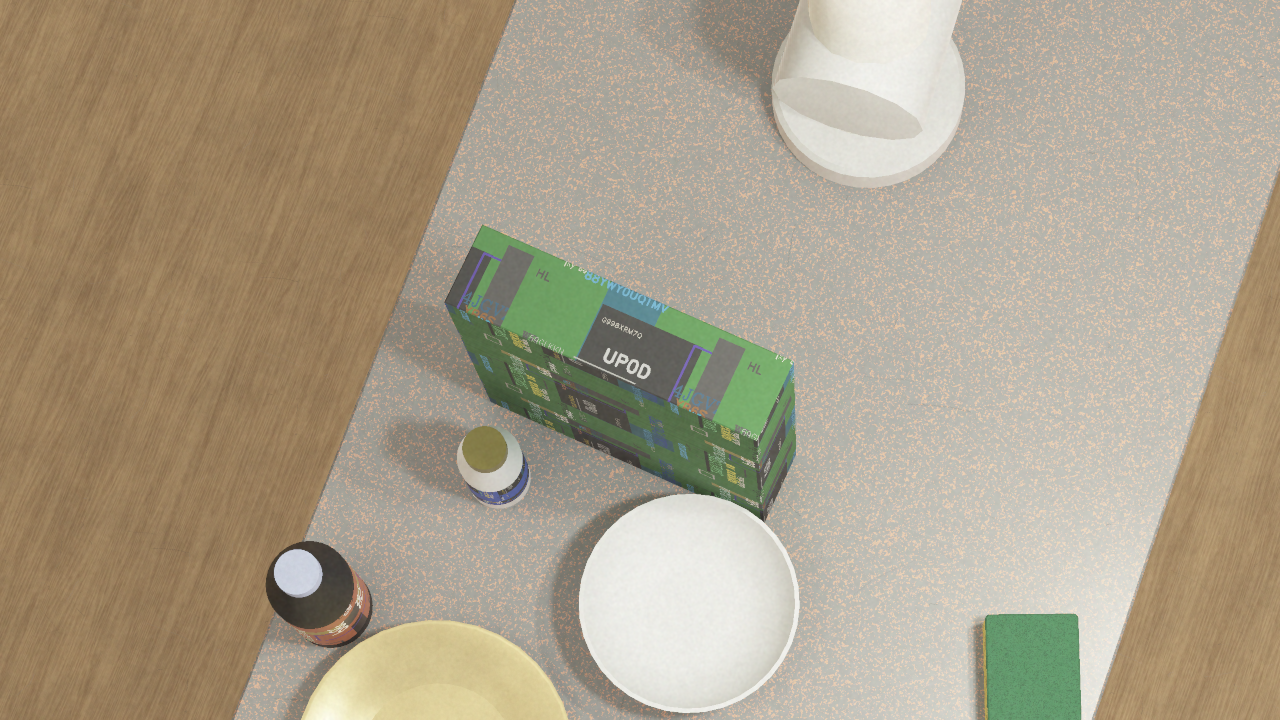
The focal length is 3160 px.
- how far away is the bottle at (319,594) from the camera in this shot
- 6.9 ft.
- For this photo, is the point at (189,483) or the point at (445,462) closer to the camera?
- The point at (445,462).
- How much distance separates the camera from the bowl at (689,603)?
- 7.3 ft.
